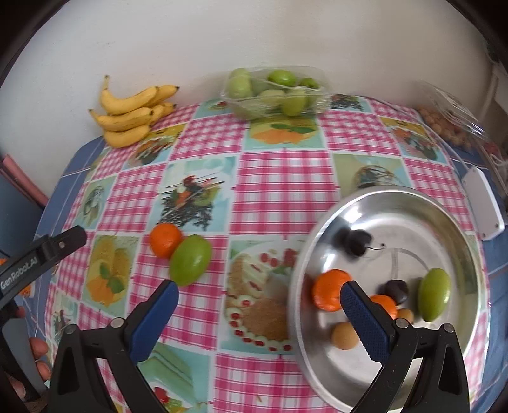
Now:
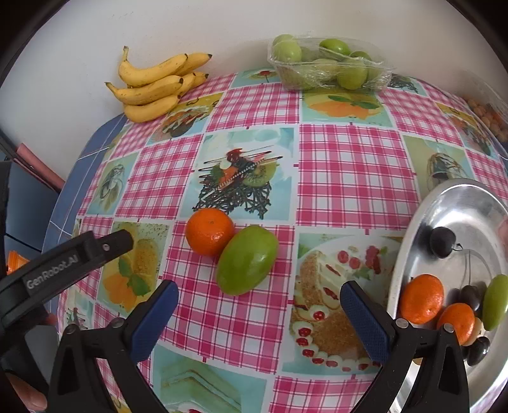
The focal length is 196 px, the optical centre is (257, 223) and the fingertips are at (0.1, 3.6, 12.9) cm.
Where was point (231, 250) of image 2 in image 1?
[178, 254]
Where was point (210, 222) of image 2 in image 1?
[164, 233]
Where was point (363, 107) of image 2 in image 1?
[299, 133]
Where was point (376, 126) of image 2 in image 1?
[307, 148]
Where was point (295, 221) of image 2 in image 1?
[229, 231]
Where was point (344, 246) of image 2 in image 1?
[266, 249]
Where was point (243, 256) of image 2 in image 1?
[186, 258]
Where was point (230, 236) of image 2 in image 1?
[178, 243]
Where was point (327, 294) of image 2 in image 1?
[251, 287]
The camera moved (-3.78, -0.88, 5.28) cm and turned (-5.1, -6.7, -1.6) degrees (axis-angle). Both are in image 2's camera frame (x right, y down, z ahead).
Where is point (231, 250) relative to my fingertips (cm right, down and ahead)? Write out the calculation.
Same point in image 1: (178, 254)
Lens distortion: too large to triangulate
Estimated depth ~ 13.1 cm
Right of the camera = (x - centre x) * depth / focal length = (231 - 257) * 13.1 / 196 = -1.7 cm
Down from the camera = (y - centre y) * depth / focal length = (250 - 223) * 13.1 / 196 = 1.8 cm
From the fingertips = (right, down, depth) - fingertips = (-1.7, 1.8, 13.1) - (0.1, 3.6, 12.9) = (-1.8, -1.8, 0.2) cm
Between the fingers? maybe
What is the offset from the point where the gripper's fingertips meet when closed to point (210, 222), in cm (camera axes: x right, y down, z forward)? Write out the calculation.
Same point in image 1: (164, 233)
Lens distortion: too large to triangulate
Estimated depth ~ 14.3 cm
Right of the camera = (x - centre x) * depth / focal length = (210 - 257) * 14.3 / 196 = -3.4 cm
Down from the camera = (y - centre y) * depth / focal length = (222 - 223) * 14.3 / 196 = -0.1 cm
From the fingertips = (right, down, depth) - fingertips = (-3.4, -0.1, 14.3) - (0.1, 3.6, 12.9) = (-3.5, -3.7, 1.4) cm
Between the fingers? no
